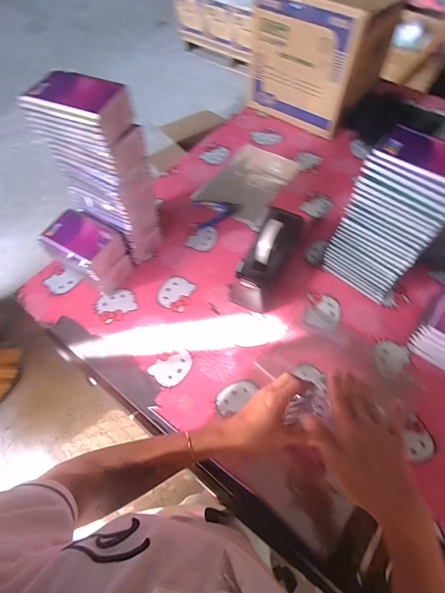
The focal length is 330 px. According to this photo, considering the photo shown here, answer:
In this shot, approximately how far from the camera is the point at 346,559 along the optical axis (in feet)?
1.572

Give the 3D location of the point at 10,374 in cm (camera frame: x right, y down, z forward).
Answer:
(-85.1, 31.5, 133.2)

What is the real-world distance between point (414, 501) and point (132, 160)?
1.950 feet

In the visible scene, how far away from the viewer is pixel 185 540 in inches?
10.52

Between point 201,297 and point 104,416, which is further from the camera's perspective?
point 104,416

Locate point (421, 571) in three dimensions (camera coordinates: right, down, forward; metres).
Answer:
(0.184, 0.255, 0.311)

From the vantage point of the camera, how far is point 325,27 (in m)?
0.770

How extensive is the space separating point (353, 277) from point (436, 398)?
26.2 centimetres

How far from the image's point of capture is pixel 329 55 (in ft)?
2.600

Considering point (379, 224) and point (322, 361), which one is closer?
point (379, 224)

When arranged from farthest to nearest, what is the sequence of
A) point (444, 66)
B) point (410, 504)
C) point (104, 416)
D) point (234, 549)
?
1. point (444, 66)
2. point (104, 416)
3. point (410, 504)
4. point (234, 549)

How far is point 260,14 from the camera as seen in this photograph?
79.7cm

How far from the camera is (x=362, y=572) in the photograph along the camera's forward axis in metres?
0.473

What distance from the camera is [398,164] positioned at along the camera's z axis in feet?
1.555

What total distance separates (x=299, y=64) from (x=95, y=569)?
3.375 ft

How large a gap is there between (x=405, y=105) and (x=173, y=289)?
933 millimetres

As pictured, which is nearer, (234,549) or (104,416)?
(234,549)

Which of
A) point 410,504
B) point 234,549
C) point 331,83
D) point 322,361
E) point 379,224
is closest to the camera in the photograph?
point 234,549

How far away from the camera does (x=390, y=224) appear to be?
1.778 feet

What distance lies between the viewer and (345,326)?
25.92 inches

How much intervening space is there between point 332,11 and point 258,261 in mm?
607

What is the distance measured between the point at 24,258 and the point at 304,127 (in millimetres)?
1738

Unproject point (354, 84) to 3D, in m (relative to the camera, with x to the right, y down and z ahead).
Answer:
(0.341, -0.547, 0.860)
